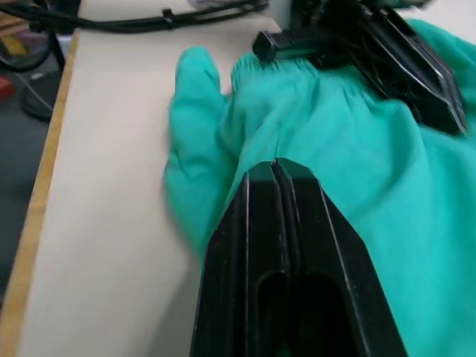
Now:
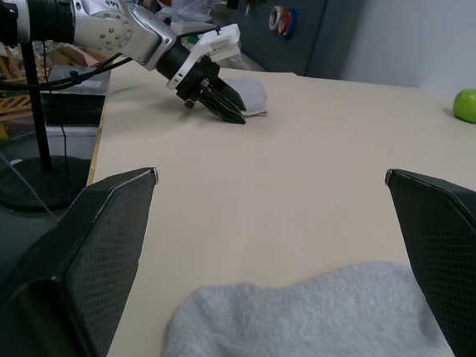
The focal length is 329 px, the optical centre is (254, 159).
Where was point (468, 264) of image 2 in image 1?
on the gripper
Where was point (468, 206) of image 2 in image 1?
on the gripper
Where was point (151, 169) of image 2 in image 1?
on the gripper
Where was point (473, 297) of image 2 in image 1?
on the gripper
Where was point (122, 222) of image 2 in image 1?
on the gripper
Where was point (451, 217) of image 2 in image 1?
on the gripper
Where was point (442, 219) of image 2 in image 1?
on the gripper
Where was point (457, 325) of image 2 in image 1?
on the gripper
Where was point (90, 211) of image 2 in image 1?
on the gripper
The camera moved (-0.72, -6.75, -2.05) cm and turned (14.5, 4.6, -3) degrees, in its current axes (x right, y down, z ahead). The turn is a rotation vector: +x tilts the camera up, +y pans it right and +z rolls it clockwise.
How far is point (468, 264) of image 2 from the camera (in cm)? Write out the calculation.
Match in image 1: it moves with the camera, so can't triangulate
Depth ≈ 6.5 cm
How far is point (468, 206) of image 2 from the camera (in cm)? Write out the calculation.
Match in image 1: it moves with the camera, so can't triangulate
Depth ≈ 6.9 cm
